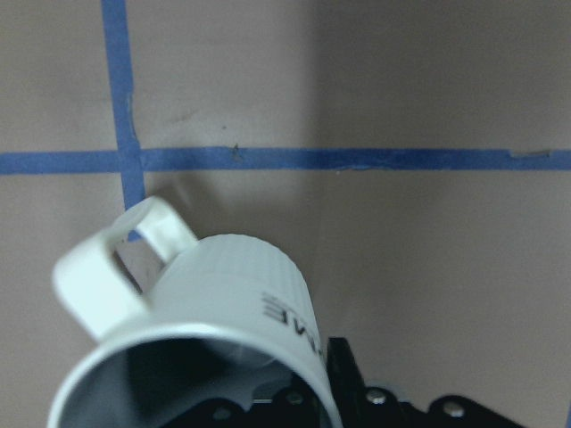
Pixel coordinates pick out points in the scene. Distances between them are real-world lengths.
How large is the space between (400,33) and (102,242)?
16.2 centimetres

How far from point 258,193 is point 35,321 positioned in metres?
0.136

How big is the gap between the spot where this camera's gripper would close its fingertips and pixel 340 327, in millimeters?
67

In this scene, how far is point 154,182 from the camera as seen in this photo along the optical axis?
0.201 metres

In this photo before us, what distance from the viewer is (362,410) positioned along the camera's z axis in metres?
0.108

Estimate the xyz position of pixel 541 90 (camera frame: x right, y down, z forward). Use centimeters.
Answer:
(12.2, -6.0, 20.0)

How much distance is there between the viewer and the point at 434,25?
190 millimetres

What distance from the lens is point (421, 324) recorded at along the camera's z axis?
22.7cm

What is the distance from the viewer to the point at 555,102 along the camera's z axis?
0.661 ft

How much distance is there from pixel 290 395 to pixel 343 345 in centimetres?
4.1

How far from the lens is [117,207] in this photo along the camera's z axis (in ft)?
0.667

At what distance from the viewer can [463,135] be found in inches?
7.98

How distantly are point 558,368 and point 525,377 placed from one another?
0.020m

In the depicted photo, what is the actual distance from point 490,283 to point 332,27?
15.6 centimetres

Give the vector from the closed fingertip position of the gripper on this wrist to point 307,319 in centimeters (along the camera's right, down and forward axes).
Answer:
(-0.4, -1.2, 2.0)

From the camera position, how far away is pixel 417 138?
20.2cm

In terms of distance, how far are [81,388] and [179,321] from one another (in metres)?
0.044

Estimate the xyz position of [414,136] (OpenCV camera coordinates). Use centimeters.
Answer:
(6.1, -3.7, 20.2)

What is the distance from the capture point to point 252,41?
0.615 ft

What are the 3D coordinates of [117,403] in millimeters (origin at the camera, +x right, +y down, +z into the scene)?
(-71, 78, 170)

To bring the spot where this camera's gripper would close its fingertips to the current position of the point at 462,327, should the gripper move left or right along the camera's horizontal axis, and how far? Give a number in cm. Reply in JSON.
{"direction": "right", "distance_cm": 8.4}

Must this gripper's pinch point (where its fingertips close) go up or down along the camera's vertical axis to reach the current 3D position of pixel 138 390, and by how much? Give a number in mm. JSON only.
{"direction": "down", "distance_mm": 22}
